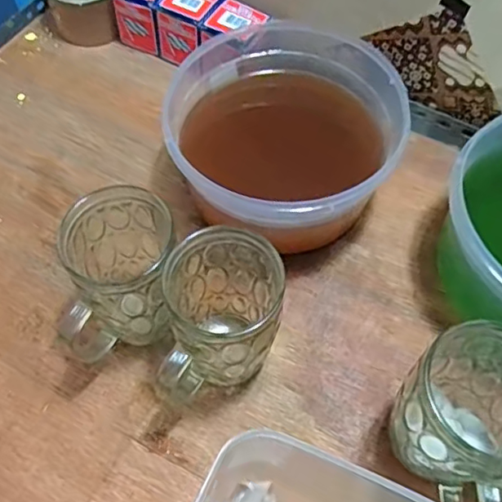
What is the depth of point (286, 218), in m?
0.438
